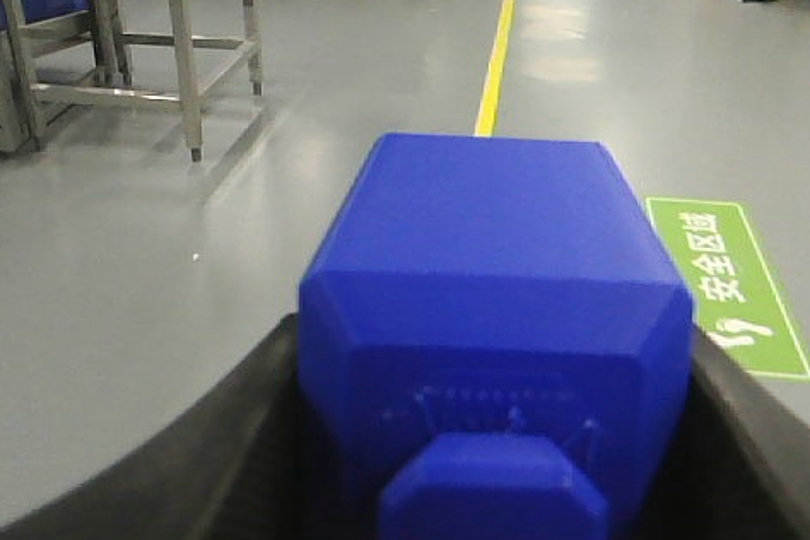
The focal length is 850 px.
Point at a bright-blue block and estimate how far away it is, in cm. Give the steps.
Pixel: (491, 287)
Edge pixels: (302, 309), (690, 342)
Apparent size = sqrt((690 - 302)^2 + (342 - 309)^2) = 389 px
Physical size ≈ 4.5 cm
Depth = focal length * physical size / apparent size = 850 * 4.5 / 389 = 9.8 cm
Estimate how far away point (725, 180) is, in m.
2.51
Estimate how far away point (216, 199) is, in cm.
224.4
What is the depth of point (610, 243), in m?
0.10
